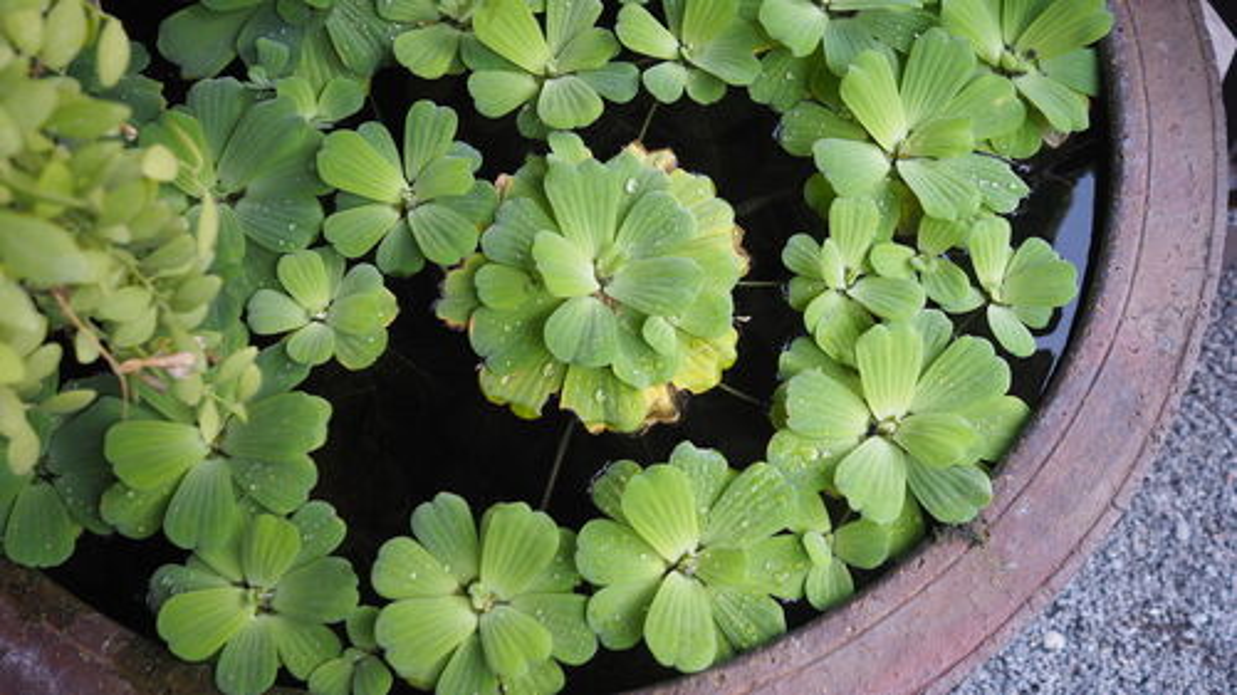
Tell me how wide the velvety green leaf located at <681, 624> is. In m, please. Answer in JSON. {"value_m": 0.025}
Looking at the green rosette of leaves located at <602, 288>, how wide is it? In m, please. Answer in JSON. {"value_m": 0.117}
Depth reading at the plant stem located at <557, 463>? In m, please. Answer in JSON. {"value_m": 0.809}
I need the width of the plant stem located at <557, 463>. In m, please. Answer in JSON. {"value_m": 0.002}
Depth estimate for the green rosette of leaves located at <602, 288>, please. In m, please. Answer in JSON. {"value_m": 0.797}
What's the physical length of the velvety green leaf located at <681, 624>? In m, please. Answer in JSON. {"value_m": 0.037}
